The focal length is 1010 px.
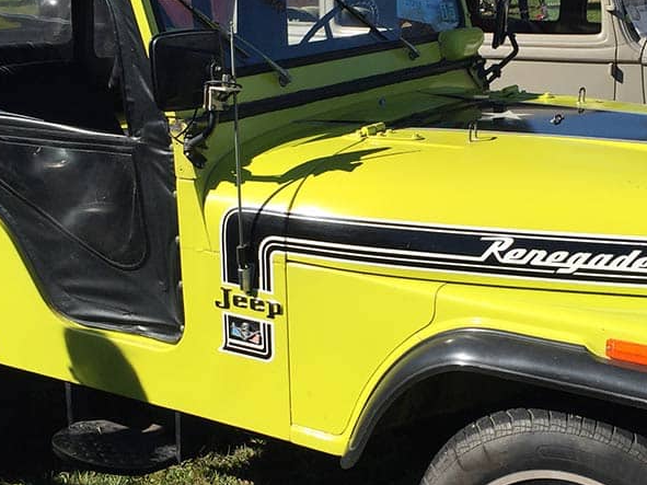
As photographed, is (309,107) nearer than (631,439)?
No

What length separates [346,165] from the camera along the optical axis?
9.18ft

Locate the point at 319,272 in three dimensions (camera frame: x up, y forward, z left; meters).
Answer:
(-0.08, 2.68, 0.01)

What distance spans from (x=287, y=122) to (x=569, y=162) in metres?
0.89

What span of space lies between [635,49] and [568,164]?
3320mm

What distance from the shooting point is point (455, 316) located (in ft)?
8.21

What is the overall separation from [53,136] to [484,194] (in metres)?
1.38

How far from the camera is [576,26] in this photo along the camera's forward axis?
591 cm

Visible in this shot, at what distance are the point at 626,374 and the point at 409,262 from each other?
0.60 meters

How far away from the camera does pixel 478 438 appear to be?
2.52 m

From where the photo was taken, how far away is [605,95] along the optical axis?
19.1ft

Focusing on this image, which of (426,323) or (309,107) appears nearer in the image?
(426,323)

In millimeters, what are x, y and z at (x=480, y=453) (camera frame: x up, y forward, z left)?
(-522, 2499, -387)

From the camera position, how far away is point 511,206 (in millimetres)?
2529

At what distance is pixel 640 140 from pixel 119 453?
188 centimetres

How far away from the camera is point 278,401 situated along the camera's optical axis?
9.36 feet

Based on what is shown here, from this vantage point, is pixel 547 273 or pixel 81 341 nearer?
pixel 547 273

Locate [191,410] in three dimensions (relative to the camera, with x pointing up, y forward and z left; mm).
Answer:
(-499, 3055, 394)

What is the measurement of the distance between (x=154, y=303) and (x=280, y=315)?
0.50 metres

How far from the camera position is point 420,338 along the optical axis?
2.54 meters

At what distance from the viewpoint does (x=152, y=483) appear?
3890 mm
